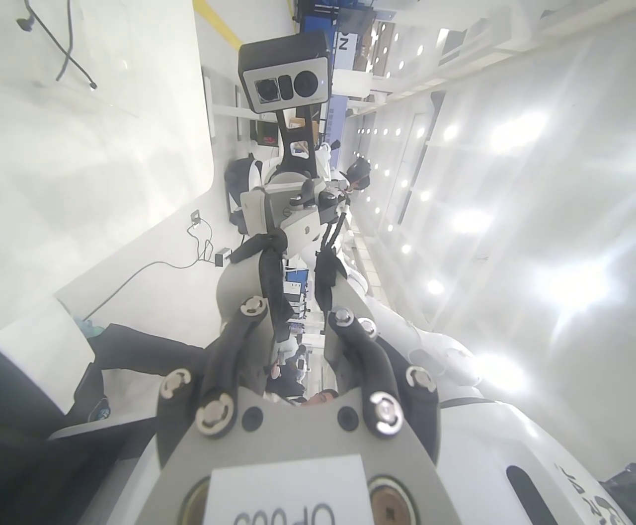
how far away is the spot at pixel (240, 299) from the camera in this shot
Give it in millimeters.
Somewhere near 112 millimeters.
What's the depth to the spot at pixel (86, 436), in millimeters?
About 428 millimeters from the camera.
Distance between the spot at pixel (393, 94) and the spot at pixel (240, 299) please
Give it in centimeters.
Best guess: 753.3 centimeters.
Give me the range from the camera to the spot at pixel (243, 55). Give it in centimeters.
15.8 centimeters or so.
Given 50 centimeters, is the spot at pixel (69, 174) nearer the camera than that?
Yes.
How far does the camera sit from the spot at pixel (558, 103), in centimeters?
The spot at pixel (558, 103) sits about 326.4 centimeters away.
